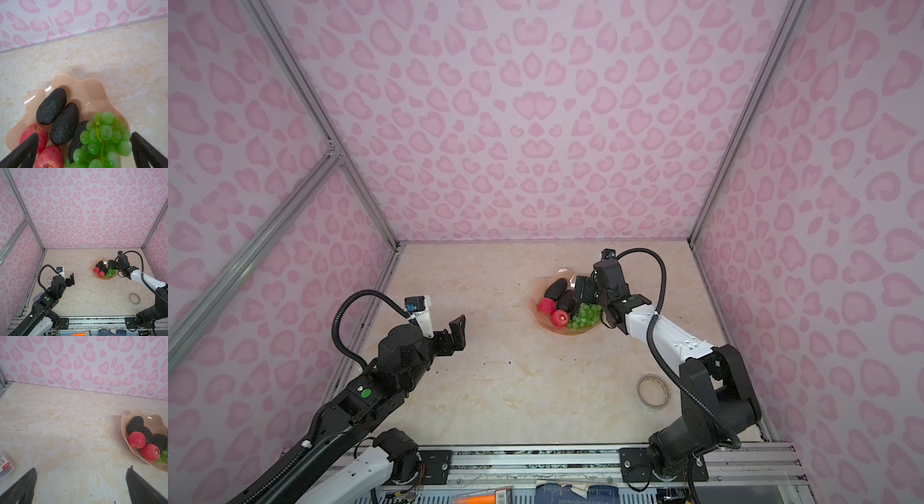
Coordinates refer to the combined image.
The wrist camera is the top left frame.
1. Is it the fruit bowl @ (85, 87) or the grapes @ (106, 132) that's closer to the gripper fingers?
grapes
